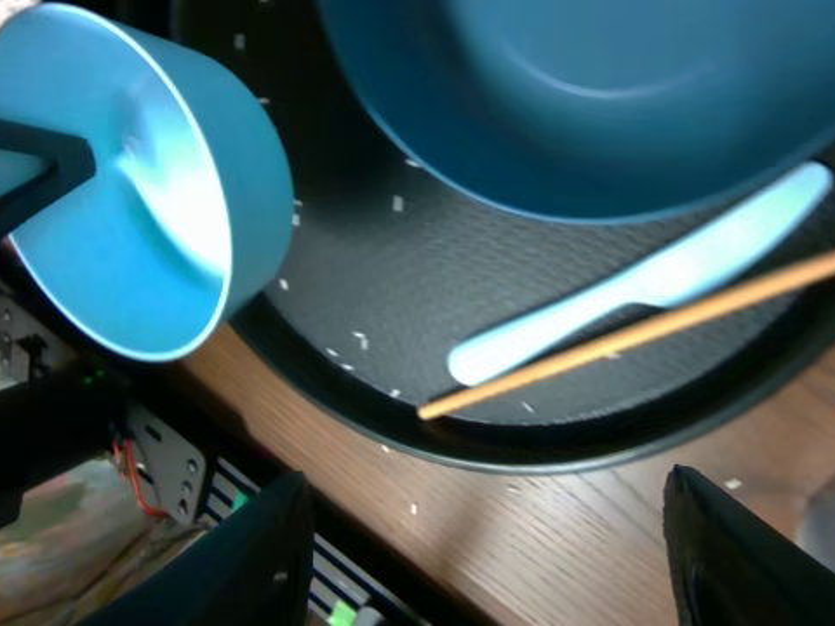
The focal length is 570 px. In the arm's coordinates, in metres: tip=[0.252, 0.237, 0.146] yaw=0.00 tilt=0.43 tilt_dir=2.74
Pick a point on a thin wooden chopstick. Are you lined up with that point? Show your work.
Thin wooden chopstick: at (726, 298)
Going straight down, the gripper lands at: (638, 309)
Offset right in the image ≈ 0.032 m
Offset up in the image ≈ 0.011 m
Image right, in the arm's axes = (cos(yaw), sin(yaw)) = (cos(0.00), sin(0.00)) = (1.000, 0.000)
Image up, in the arm's axes = (-sin(yaw), cos(yaw)) = (0.000, 1.000)
Move = offset right * image right + offset up * image up = 0.032 * (1.000, 0.000) + 0.011 * (0.000, 1.000) = (0.032, 0.011) m
Goal = tip + move = (0.252, 0.237) + (0.032, 0.011) = (0.284, 0.248) m
Length of the move = sqrt(0.032^2 + 0.011^2) = 0.034 m
Lined up (within 0.02 m)? 0.034 >= 0.02, so no
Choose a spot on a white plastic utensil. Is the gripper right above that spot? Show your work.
White plastic utensil: at (639, 286)
Going straight down, the gripper lands at: (638, 309)
Offset right in the image ≈ 0.000 m
Offset up in the image ≈ 0.010 m
Image right, in the arm's axes = (cos(yaw), sin(yaw)) = (cos(0.00), sin(0.00)) = (1.000, 0.000)
Image up, in the arm's axes = (-sin(yaw), cos(yaw)) = (0.000, 1.000)
Move = offset right * image right + offset up * image up = 0.000 * (1.000, 0.000) + 0.010 * (0.000, 1.000) = (0.000, 0.010) m
Goal = tip + move = (0.252, 0.237) + (0.000, 0.010) = (0.252, 0.247) m
Length of the move = sqrt(0.000^2 + 0.010^2) = 0.010 m
Lined up (within 0.02 m)? 0.010 < 0.02, so yes
